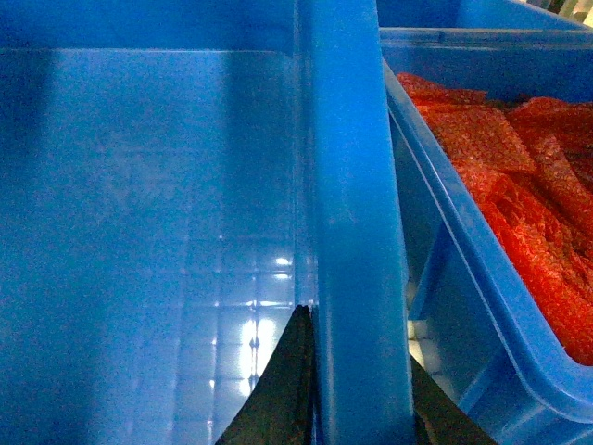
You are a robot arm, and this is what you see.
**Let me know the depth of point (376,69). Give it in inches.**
3.0 in

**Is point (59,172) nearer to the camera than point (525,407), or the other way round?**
point (525,407)

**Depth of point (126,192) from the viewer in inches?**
9.5 in

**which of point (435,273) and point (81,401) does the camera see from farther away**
point (435,273)

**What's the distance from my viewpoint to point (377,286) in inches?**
2.6 in

